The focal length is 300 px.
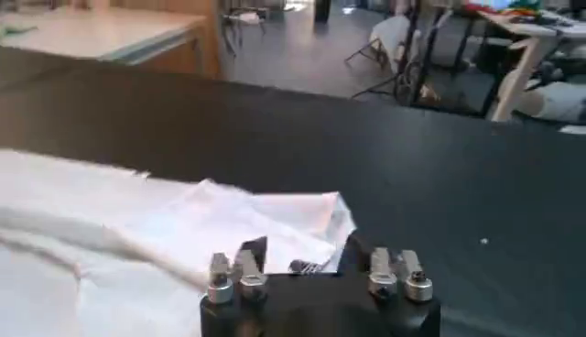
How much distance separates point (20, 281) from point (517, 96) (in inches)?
73.40

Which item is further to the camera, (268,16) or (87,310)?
(268,16)

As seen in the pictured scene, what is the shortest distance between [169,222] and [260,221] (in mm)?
97

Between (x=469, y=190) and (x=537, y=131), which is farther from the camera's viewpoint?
(x=537, y=131)

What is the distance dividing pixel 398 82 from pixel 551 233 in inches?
81.87

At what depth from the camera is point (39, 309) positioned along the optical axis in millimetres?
253

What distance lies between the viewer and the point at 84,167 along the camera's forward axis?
1.343ft

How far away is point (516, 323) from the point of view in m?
0.256

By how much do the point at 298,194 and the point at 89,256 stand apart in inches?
9.09

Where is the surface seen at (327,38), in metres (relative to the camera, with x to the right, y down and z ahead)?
(0.446, -1.846, 4.113)

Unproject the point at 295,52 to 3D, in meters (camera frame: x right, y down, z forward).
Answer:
(0.002, -1.446, 3.598)

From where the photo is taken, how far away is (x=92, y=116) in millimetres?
532

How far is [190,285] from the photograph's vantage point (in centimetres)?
26.6

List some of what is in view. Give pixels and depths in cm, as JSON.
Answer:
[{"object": "rumpled T-shirt", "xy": [175, 233], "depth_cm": 30.4}]

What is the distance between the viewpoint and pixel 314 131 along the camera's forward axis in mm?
504

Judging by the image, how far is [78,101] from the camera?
22.81 inches

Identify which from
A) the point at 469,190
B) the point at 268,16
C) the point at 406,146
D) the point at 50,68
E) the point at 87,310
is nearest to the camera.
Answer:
the point at 87,310

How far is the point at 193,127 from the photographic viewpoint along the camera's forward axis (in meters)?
0.511
